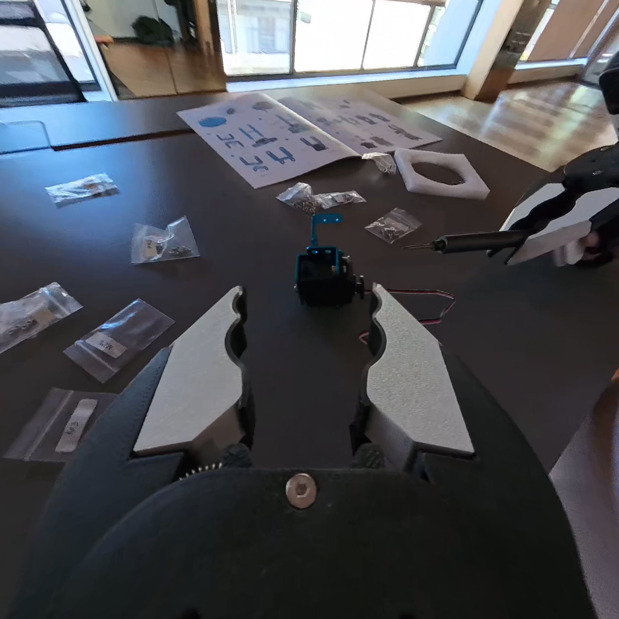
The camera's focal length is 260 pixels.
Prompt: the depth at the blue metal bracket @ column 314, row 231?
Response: Estimated at 218 mm.

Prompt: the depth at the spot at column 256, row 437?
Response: Estimated at 164 mm.

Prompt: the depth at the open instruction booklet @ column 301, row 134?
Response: Estimated at 431 mm.

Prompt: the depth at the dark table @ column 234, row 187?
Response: Estimated at 337 mm.

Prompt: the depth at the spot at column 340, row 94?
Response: Estimated at 632 mm.

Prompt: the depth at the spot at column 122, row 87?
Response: Estimated at 2239 mm.

